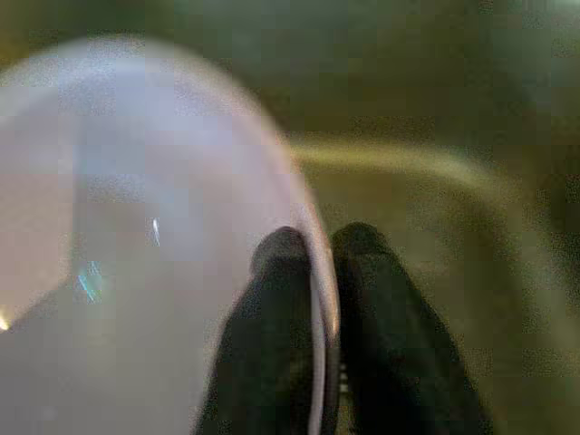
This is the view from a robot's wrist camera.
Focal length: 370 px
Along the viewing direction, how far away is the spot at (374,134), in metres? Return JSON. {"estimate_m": 0.276}
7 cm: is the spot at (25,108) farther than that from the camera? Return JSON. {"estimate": true}
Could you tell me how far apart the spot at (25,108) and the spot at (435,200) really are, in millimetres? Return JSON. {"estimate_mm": 261}
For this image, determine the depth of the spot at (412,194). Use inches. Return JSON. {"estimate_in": 11.3}
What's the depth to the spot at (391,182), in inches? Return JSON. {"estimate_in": 11.4}
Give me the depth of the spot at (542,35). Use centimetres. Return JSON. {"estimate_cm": 20.4}
